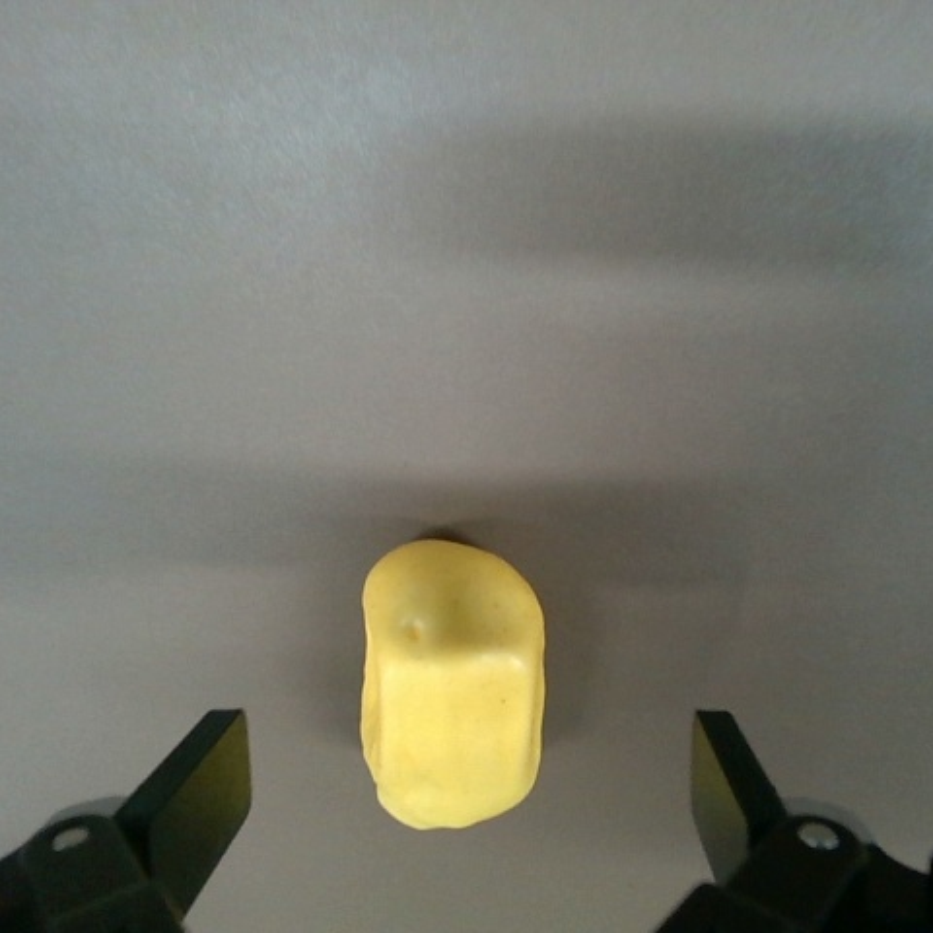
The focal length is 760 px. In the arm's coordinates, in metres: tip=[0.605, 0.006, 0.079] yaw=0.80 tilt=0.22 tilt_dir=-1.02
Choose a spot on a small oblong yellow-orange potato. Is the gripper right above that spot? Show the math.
Small oblong yellow-orange potato: pixel (455, 617)
Where the gripper would land: (482, 697)
Offset right in the image ~ -0.007 m
Offset up in the image ~ 0.018 m
Image right, in the arm's axes = (cos(yaw), sin(yaw)) = (cos(0.80), sin(0.80)) = (0.697, 0.717)
Image up, in the arm's axes = (-sin(yaw), cos(yaw)) = (-0.717, 0.697)
Move = offset right * image right + offset up * image up = -0.007 * (0.697, 0.717) + 0.018 * (-0.717, 0.697) = (-0.018, 0.008) m
Goal = tip + move = (0.605, 0.006) + (-0.018, 0.008) = (0.587, 0.014) m
Distance to move = sqrt((-0.018)**2 + 0.008**2) = 0.01970 m
Lined up (within 0.02 m)? 0.01970 < 0.02, so yes
